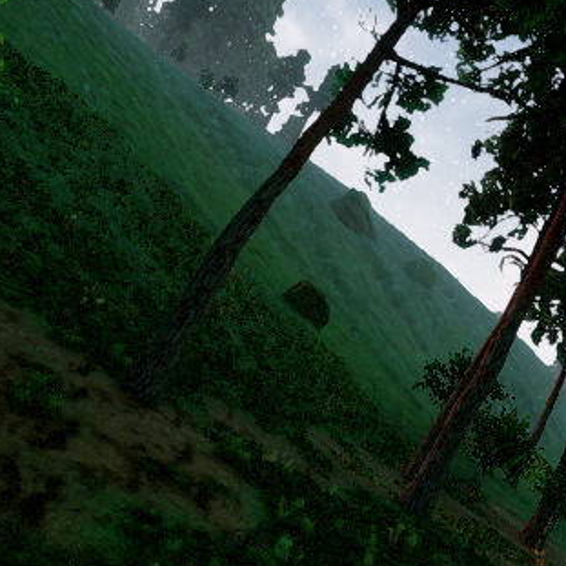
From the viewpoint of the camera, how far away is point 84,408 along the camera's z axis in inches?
389

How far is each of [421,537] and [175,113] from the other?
71956mm

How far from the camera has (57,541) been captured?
18.7ft

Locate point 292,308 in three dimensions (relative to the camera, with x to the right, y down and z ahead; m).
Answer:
(0.91, 1.96, 43.03)

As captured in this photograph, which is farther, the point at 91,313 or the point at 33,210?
the point at 33,210

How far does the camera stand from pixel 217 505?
882cm

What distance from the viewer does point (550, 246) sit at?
18.1 meters

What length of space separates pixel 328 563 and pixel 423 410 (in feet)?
174

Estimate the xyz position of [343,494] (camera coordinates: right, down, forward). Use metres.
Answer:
(1.71, 5.82, 15.65)

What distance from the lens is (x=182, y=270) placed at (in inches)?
1089

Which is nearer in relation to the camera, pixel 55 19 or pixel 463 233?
pixel 463 233

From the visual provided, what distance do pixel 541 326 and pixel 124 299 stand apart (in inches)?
696

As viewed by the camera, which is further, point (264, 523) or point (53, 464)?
point (264, 523)

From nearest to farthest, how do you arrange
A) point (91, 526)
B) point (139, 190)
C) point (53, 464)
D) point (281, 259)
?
1. point (91, 526)
2. point (53, 464)
3. point (139, 190)
4. point (281, 259)

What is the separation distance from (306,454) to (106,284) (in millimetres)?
8326

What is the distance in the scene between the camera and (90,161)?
28879mm

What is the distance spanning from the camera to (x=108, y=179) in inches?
1145

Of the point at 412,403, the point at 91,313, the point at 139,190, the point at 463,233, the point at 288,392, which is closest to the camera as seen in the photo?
the point at 91,313

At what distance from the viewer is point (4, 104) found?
2649cm

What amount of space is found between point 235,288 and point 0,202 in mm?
15461

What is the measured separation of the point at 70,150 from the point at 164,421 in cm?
1911

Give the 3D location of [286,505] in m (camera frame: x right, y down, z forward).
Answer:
(0.12, 4.21, 10.91)

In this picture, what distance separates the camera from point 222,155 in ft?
269
